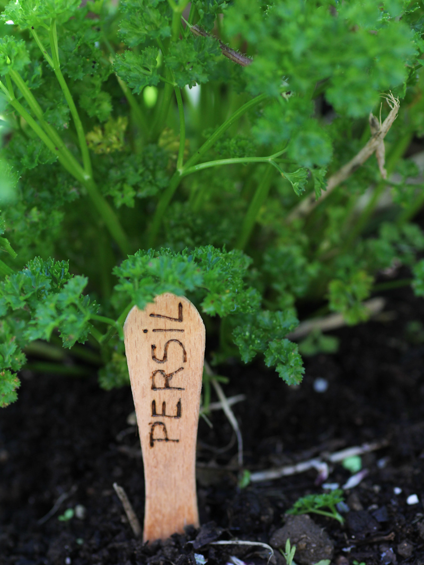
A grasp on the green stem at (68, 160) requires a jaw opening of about 0.004 m.
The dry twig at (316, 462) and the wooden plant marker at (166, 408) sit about 0.083 m from each other.
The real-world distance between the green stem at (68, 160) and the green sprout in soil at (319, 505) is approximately 0.148 m.
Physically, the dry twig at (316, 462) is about 0.056 m in length.
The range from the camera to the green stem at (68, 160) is 0.258 m.
